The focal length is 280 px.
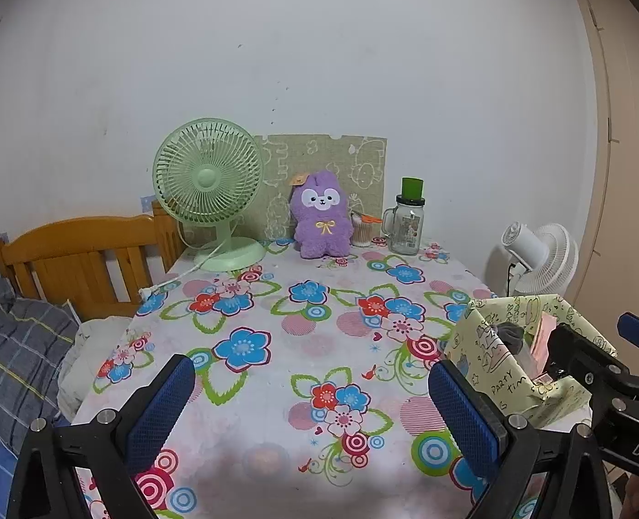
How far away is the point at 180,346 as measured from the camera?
363mm

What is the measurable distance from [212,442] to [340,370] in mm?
180

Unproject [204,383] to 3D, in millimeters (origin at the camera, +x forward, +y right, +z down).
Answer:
(305, -142, 152)

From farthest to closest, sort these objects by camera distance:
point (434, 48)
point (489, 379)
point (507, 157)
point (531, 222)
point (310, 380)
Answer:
1. point (531, 222)
2. point (507, 157)
3. point (434, 48)
4. point (310, 380)
5. point (489, 379)

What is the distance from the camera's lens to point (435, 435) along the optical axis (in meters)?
0.241

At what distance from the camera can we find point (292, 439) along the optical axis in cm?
24.4

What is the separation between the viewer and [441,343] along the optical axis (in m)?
0.380

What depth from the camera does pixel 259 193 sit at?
72.5 cm

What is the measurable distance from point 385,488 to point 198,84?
852mm

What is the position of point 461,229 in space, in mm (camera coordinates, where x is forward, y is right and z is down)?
(834, 460, -103)

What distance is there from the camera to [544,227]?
73.1 cm

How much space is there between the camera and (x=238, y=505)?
16.9cm

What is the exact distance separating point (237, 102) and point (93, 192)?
1.649ft

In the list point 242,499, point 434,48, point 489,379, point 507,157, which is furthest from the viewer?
point 507,157

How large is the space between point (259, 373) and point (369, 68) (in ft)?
2.435

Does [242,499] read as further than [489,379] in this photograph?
No

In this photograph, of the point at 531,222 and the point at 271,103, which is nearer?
the point at 271,103

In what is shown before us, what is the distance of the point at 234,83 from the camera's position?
1.944 feet

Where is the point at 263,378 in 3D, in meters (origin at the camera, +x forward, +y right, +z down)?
(0.324, -0.070, 0.147)

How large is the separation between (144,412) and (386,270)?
22.66 inches

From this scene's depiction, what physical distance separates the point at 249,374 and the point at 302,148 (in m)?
0.567

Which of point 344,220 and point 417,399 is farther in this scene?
point 344,220

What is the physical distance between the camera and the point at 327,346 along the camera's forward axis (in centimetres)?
38.2
